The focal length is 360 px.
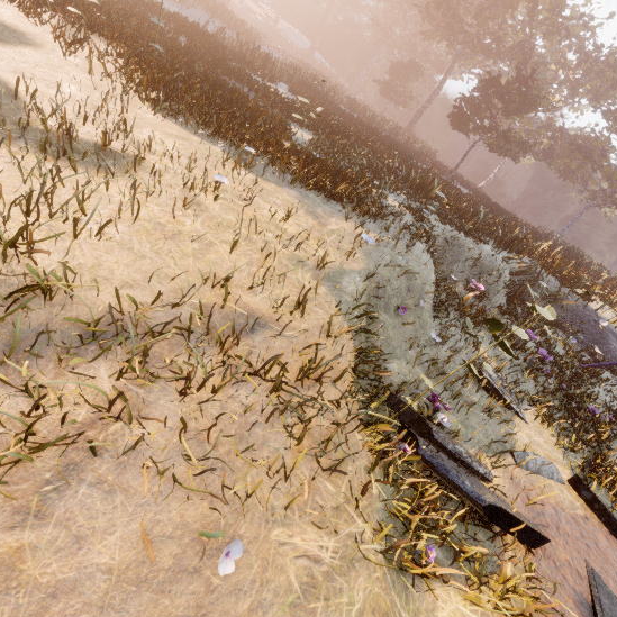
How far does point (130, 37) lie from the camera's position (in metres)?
8.25

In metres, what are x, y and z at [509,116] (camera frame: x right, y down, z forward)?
(15.13, -14.45, 26.15)

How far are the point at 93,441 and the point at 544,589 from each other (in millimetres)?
4507

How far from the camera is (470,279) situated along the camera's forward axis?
1160cm

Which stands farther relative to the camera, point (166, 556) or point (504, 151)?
point (504, 151)

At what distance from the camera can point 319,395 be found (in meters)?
3.33

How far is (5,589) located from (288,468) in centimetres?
178

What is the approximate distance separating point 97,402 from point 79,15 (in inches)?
355

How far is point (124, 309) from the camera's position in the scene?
3069mm

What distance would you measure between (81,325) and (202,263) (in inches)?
54.3

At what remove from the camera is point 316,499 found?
2978 mm

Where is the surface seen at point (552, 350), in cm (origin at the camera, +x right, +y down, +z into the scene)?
(697, 117, 1013)

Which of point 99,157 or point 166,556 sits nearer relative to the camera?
point 166,556

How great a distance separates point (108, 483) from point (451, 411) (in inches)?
192

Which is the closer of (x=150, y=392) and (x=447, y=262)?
(x=150, y=392)

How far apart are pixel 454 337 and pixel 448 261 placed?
14.7 ft

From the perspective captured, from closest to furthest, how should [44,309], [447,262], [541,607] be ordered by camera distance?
[44,309]
[541,607]
[447,262]

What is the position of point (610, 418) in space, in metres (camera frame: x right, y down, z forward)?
(6.86, 2.49, 8.07)

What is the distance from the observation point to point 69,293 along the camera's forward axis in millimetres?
2903

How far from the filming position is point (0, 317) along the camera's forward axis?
7.83 feet

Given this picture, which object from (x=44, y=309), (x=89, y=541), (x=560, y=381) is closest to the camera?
(x=89, y=541)

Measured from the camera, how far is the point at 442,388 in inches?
238

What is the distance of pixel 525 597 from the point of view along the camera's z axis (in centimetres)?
369
